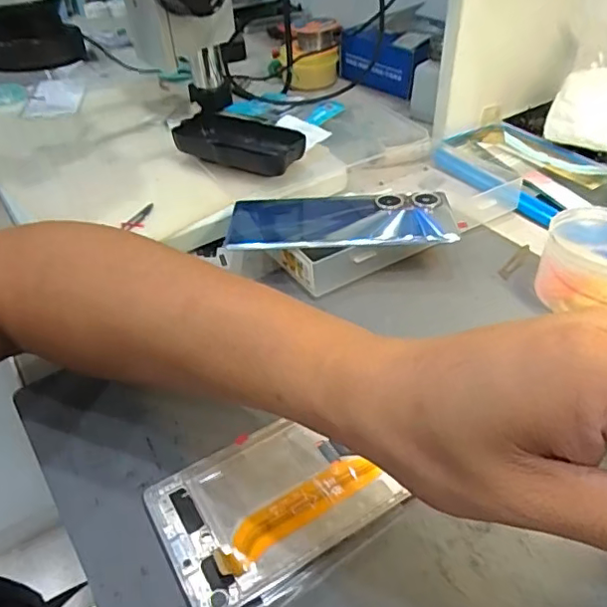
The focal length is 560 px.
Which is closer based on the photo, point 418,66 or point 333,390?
point 333,390

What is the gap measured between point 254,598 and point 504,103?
49.7cm

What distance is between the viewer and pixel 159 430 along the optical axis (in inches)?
12.11

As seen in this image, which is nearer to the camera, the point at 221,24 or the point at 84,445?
the point at 84,445

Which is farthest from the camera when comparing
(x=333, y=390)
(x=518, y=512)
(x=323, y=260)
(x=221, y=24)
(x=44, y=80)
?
(x=44, y=80)

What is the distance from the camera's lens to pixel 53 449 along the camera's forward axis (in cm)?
30.1

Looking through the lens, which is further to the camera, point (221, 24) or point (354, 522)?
point (221, 24)

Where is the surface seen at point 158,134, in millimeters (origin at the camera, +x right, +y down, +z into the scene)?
(-145, -169, 563)

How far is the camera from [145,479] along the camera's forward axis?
0.284m

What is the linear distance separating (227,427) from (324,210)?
191mm

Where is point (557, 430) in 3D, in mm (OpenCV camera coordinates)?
(60, 30, 132)

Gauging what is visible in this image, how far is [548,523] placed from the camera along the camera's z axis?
0.460ft

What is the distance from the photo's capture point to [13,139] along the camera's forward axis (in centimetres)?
54.8

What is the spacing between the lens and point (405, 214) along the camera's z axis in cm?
40.0

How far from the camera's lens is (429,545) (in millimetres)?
251

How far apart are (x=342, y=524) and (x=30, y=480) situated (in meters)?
1.020

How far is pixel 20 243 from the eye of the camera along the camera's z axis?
0.900 ft

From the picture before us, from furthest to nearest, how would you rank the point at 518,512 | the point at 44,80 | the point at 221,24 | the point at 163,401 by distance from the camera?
the point at 44,80 > the point at 221,24 > the point at 163,401 > the point at 518,512

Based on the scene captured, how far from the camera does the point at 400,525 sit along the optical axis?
0.256 metres

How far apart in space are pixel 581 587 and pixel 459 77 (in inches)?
16.42

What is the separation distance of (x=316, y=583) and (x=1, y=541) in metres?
1.071

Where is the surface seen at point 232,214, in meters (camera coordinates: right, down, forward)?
(-0.056, -0.071, 0.444)

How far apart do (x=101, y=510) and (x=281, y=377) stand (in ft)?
0.462
